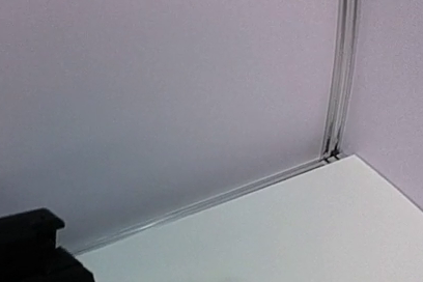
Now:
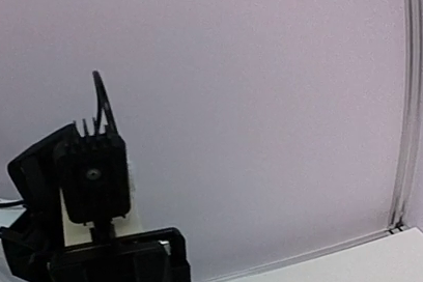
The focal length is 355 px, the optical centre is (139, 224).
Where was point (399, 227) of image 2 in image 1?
[335, 155]
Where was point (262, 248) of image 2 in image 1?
[178, 189]
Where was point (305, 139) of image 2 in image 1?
[222, 57]
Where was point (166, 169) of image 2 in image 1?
[50, 104]
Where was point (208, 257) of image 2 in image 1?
[115, 206]
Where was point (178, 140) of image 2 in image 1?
[63, 66]
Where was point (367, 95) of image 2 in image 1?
[295, 8]
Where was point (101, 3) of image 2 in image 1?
out of view
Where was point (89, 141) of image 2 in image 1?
moved
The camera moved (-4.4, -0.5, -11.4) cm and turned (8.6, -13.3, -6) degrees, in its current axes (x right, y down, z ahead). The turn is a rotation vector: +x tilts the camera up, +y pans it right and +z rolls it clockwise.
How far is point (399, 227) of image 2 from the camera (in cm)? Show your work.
Match in image 1: (335, 155)
Lens distortion: too large to triangulate
Depth ≈ 69.9 cm
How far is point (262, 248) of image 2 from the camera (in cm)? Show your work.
Match in image 1: (178, 189)
Lens distortion: too large to triangulate
Depth ≈ 72.6 cm
